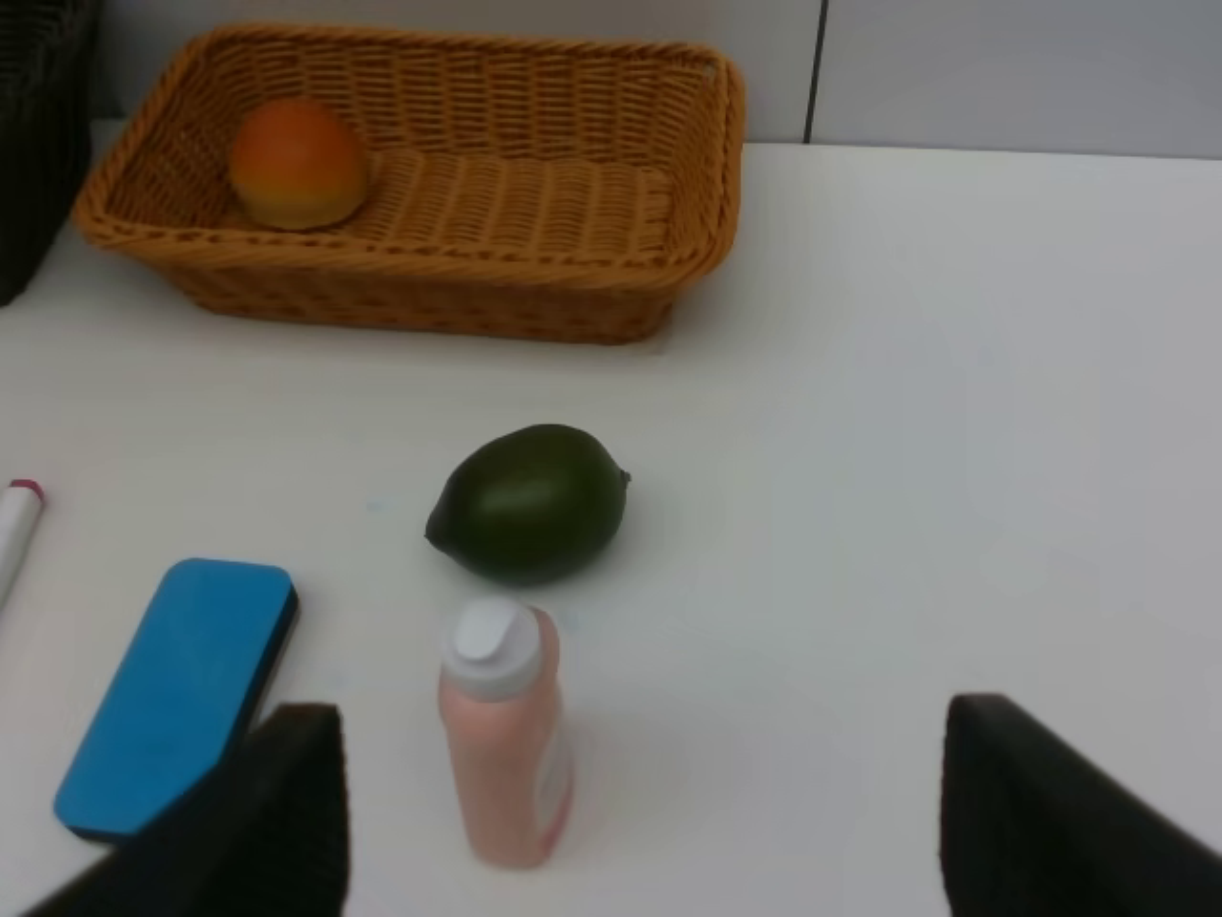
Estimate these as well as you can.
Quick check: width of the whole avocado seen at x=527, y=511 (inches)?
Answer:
Around 2.5 inches, I'd say.
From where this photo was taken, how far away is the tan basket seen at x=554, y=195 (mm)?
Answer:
Depth: 601 millimeters.
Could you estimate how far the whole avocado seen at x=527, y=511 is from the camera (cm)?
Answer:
Estimated at 42.0 centimeters.
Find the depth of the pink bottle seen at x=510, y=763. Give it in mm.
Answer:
Roughly 321 millimeters from the viewpoint.
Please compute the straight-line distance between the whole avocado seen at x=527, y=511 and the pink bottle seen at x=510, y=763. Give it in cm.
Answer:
That's roughly 11.9 centimeters.
